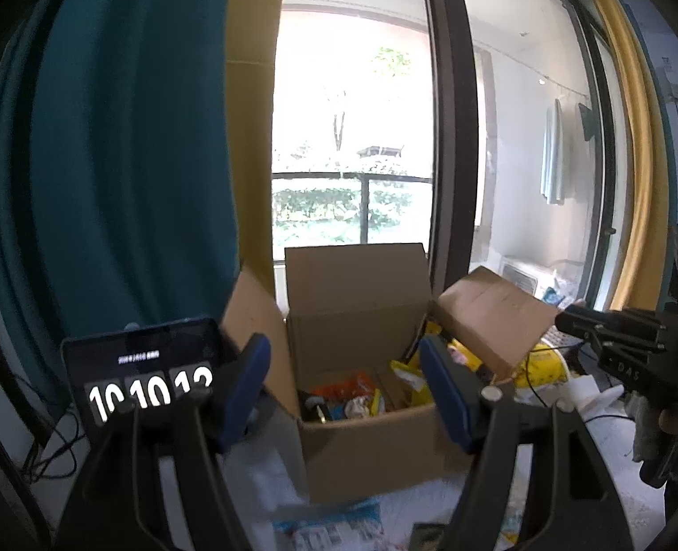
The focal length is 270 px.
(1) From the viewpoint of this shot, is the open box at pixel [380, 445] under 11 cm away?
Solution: No
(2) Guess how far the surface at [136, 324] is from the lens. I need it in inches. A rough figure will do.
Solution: About 11 in
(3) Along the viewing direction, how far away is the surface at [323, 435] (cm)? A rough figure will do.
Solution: About 22 cm
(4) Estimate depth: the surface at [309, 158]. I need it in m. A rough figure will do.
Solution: About 1.73 m
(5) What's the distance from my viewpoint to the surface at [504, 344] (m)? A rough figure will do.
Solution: About 0.32 m
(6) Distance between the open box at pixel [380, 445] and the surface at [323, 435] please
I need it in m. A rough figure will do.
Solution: About 0.06 m
